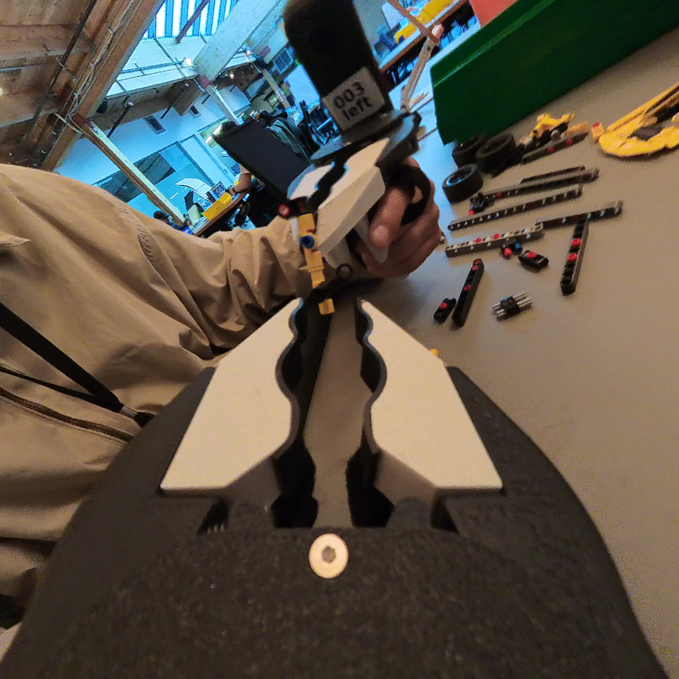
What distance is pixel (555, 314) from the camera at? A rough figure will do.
8 inches.
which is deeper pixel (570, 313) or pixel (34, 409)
Pixel (34, 409).
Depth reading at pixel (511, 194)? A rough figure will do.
13 inches.
